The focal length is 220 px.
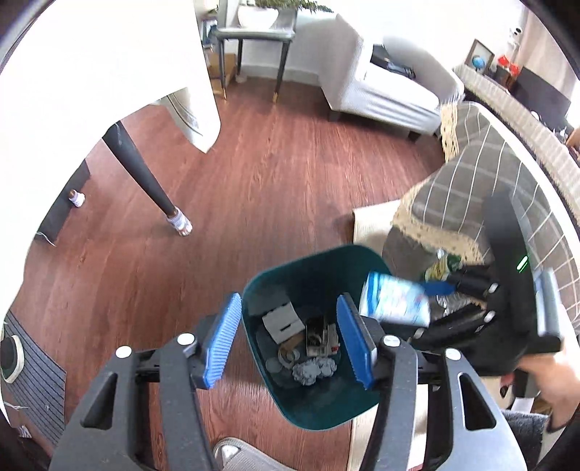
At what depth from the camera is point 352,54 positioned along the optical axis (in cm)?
66.6

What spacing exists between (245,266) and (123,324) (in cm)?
37.9

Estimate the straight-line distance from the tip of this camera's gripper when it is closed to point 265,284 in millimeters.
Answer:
192

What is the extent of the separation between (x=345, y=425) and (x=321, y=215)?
0.625m

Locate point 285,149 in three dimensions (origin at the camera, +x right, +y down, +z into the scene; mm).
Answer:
(-11, -368, 856)

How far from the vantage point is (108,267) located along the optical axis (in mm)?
497

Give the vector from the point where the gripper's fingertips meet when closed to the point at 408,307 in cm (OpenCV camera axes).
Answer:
(11.3, 2.8, 5.1)

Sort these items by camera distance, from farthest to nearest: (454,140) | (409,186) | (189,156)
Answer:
(409,186) > (189,156) > (454,140)

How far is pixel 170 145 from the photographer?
2.595 feet

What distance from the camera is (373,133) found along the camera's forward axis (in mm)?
1072

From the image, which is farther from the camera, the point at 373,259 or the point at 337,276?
the point at 337,276

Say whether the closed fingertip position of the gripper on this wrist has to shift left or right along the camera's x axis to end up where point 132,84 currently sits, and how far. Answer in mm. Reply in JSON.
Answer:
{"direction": "left", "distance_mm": 172}

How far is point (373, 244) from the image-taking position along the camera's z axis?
640 mm

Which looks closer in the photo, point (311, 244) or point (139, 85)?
point (139, 85)

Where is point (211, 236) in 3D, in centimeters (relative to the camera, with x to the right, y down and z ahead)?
(-21.9, -1.1, 60.9)

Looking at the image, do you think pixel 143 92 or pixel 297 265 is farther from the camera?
pixel 297 265

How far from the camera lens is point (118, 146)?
0.274 meters

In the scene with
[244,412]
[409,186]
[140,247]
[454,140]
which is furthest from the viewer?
[409,186]

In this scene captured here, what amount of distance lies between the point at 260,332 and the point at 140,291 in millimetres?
338

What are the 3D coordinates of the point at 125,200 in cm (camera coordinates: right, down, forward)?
(-57.3, -14.1, 62.2)

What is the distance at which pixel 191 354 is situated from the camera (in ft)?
0.239

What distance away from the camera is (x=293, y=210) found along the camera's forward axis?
70.0cm

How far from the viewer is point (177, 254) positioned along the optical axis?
1.847 feet

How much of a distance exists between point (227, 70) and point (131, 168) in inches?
50.20

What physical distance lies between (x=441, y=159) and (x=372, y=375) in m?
1.529

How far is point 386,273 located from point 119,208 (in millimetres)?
800

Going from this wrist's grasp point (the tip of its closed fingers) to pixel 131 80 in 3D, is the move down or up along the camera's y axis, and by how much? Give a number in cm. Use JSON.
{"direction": "up", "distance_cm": 21.0}
